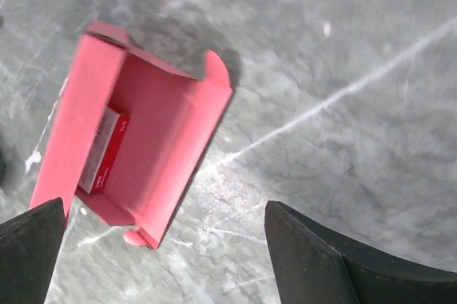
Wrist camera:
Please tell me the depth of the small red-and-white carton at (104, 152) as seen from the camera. 0.263 metres
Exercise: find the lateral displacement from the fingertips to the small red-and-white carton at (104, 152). Left 0.051 metres
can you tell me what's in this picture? a pinkish-red open holder with a small red and white box inside it sits on a grey marbled surface, with dark gripper fingers at the bottom edge.
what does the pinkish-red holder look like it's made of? probably plastic
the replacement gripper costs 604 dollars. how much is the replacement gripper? it costs 604 dollars.
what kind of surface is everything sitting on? it's a grey, marbled-looking surface with white streaks.
